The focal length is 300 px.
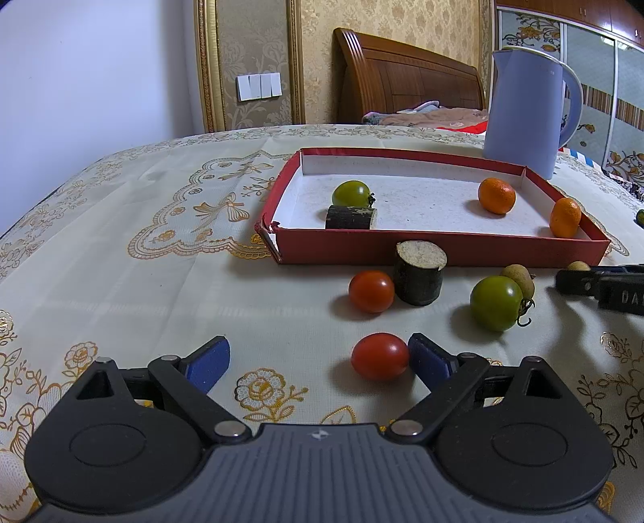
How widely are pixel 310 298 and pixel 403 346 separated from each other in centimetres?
7.4

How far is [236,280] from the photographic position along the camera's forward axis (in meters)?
0.206

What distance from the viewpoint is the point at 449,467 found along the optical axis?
1.76 inches

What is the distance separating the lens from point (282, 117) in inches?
39.93

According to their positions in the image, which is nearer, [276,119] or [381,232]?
[381,232]

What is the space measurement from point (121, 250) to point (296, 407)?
22.6 centimetres

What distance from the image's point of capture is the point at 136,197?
0.346 m

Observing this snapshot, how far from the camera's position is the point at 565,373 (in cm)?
12.8

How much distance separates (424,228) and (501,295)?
0.118 metres

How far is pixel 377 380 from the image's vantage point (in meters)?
0.136

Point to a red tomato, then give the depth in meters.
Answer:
[380,357], 0.133 meters

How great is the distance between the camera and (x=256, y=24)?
75.5 centimetres

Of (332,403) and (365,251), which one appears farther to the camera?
(365,251)

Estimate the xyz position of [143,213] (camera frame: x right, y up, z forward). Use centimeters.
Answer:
(-20.3, 6.3, 30.4)

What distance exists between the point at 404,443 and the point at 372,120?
1.283m

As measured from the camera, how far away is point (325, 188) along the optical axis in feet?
1.070

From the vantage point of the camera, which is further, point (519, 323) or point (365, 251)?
point (365, 251)

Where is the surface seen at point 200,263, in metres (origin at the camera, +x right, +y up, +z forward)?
(-0.092, 0.003, 0.223)
